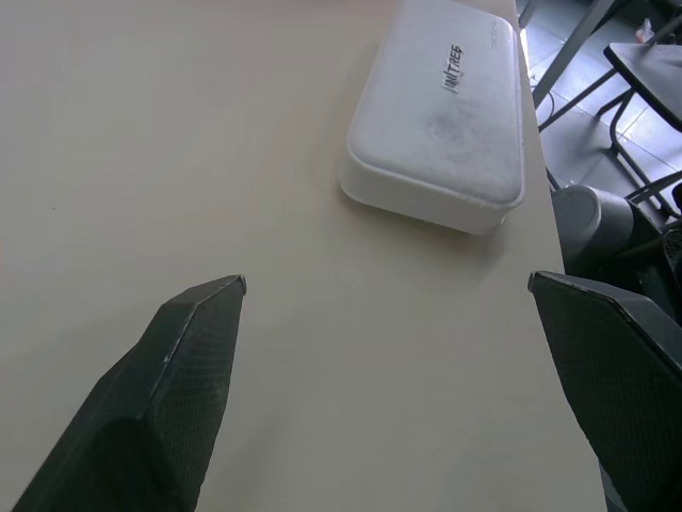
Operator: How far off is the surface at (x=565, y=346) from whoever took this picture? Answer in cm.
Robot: 8.5 centimetres
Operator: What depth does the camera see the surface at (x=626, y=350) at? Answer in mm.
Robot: 67 millimetres
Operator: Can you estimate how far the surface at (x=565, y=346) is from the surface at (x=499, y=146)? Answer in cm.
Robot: 15.0 centimetres
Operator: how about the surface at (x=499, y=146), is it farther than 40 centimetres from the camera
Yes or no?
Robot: no
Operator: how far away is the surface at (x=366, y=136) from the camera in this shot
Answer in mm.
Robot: 196 millimetres
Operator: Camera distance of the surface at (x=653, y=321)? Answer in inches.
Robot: 2.6 inches
